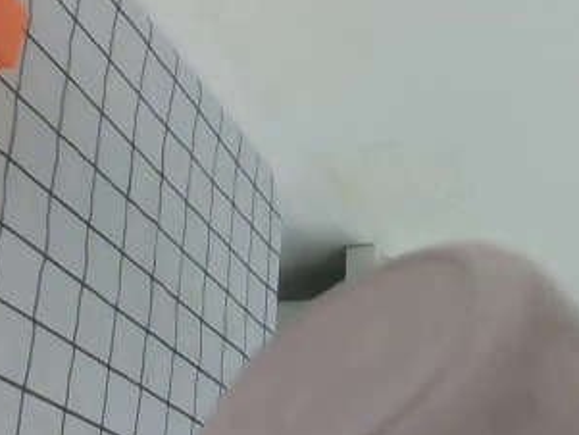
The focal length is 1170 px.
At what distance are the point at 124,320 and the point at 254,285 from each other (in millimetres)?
227

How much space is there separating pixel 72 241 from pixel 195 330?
0.17 meters

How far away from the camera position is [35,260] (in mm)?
660

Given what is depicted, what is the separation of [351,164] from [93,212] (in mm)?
286

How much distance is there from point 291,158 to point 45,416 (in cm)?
36.6

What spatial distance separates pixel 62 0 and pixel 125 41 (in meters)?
0.08

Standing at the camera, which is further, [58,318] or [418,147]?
[418,147]

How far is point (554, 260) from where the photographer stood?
3.499 ft

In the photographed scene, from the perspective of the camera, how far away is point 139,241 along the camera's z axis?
0.78m

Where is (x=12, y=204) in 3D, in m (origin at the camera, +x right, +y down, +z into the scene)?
(-0.146, -0.006, 0.645)

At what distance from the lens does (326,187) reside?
991 mm

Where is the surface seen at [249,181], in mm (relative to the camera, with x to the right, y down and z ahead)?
(-33, -29, 968)

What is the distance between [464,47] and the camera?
805mm

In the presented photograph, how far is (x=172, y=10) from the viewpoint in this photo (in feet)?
2.64

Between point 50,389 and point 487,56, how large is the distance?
371 millimetres

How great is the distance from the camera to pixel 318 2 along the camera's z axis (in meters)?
0.78

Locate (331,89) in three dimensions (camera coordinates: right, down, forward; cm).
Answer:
(3.1, -9.4, 86.7)

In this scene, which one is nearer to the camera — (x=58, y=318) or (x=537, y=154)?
(x=58, y=318)

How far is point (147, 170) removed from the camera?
79.8 centimetres

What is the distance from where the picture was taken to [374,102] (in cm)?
87.4
